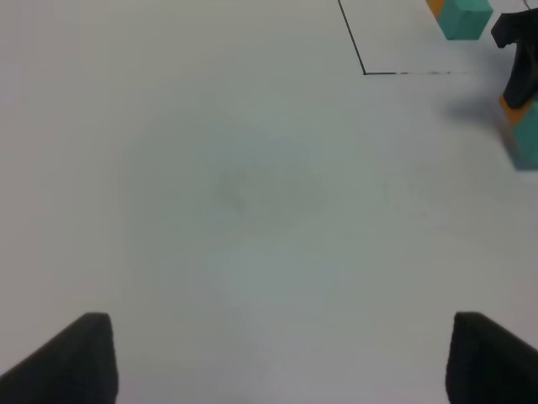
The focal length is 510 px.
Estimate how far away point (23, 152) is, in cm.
42.3
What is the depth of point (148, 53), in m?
0.51
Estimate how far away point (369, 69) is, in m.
0.53
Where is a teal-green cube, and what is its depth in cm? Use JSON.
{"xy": [462, 18], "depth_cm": 55.1}
